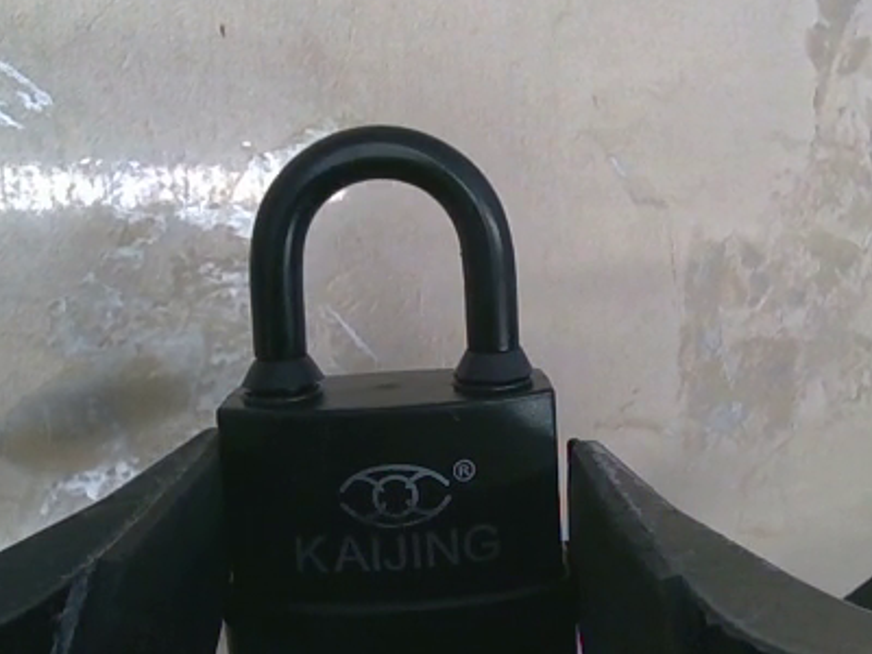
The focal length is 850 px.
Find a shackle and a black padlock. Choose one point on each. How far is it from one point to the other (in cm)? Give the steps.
Shackle: at (376, 151), depth ≈ 13.2 cm
Black padlock: at (395, 509), depth ≈ 12.9 cm
Difference across the image ≈ 5.5 cm
Depth difference = 13.2 − 12.9 = 0.3 cm
Straight-line distance = √(difference across the image² + depth difference²) = √(5.5² + 0.3²) = 5.5 cm
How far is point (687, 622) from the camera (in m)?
0.082
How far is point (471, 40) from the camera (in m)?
0.256
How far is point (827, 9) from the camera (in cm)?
35.5
